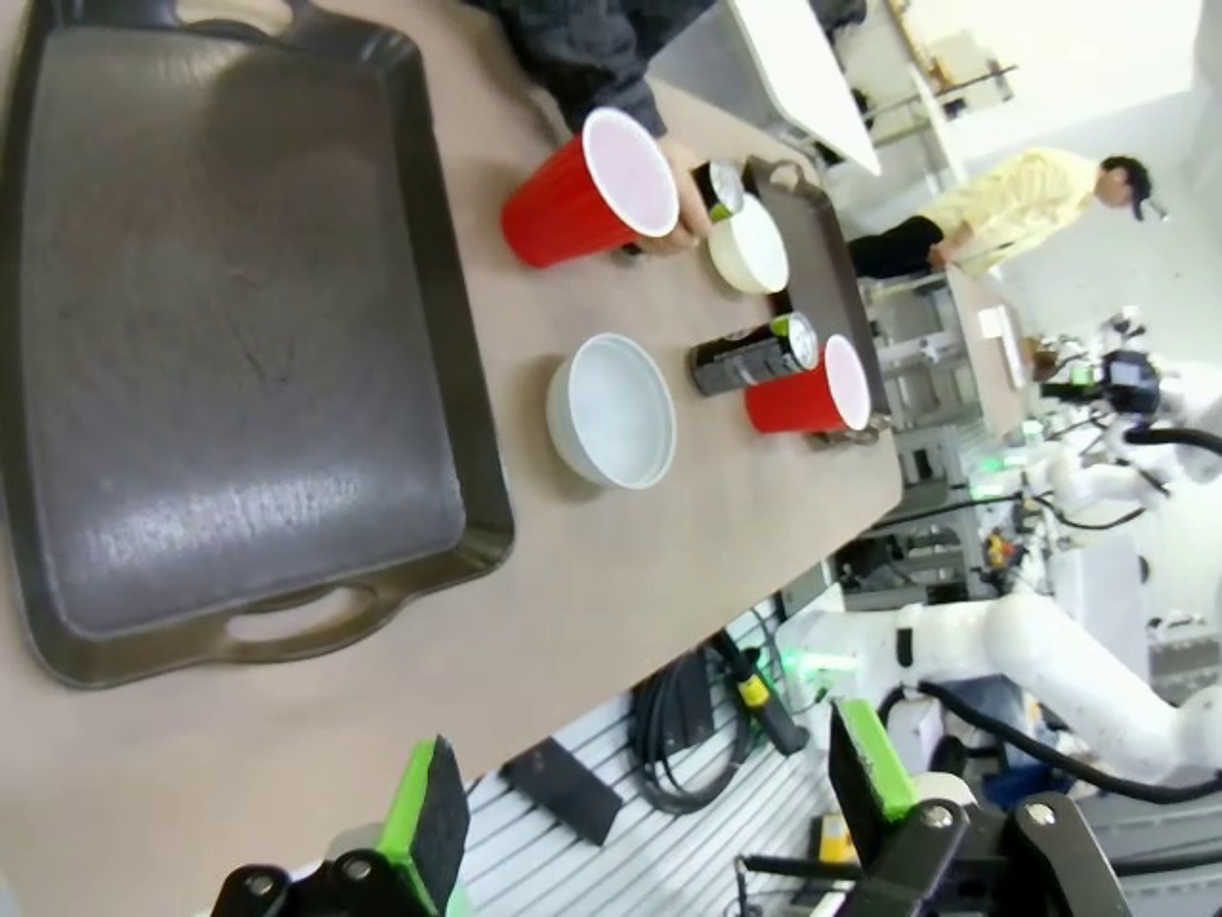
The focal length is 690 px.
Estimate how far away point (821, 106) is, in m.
1.26
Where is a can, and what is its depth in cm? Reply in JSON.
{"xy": [770, 352], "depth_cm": 55.8}
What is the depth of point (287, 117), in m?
0.37
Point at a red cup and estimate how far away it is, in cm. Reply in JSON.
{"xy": [604, 191], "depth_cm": 41.7}
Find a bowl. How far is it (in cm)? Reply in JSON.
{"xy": [608, 396], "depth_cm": 53.2}
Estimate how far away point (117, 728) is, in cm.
25.0
